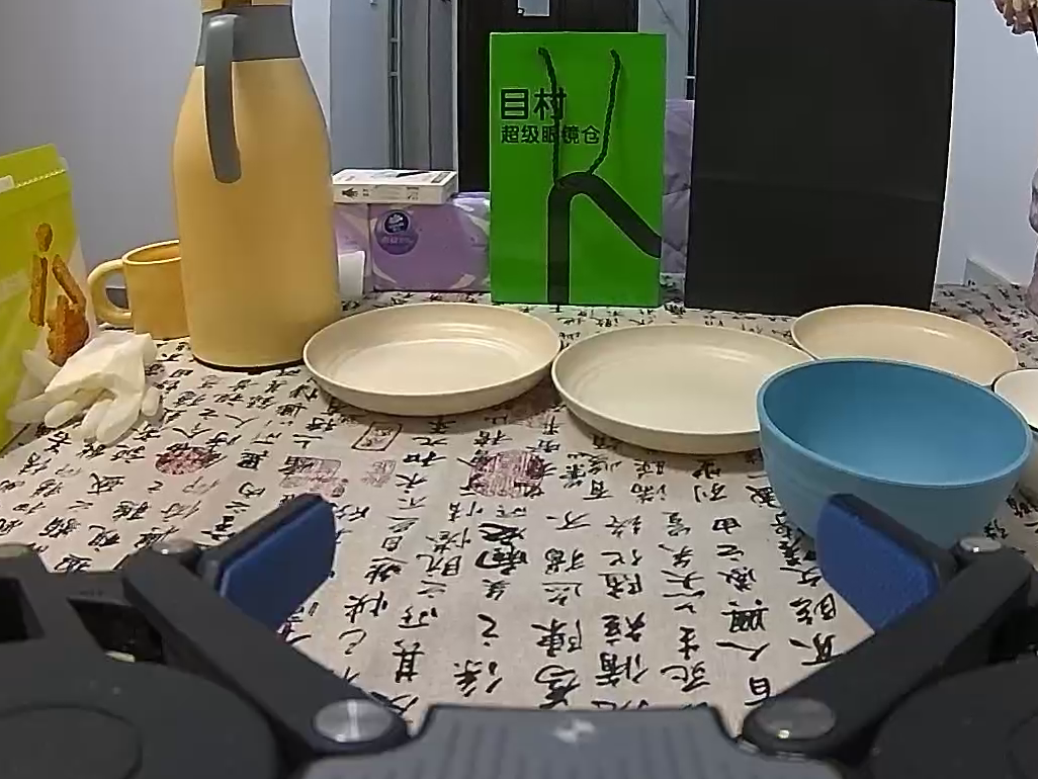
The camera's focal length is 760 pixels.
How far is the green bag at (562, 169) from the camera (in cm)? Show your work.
Physical size ≈ 17.2 cm
Endpoints: (490, 169), (662, 169)
Size in the image = 662 − 490 = 172 px
Distance = focal length × physical size / size in the image = 760 × 17.2 / 172 = 76.0 cm
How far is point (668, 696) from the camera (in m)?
0.281
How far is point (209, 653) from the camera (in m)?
0.063
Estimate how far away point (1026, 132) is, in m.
1.451
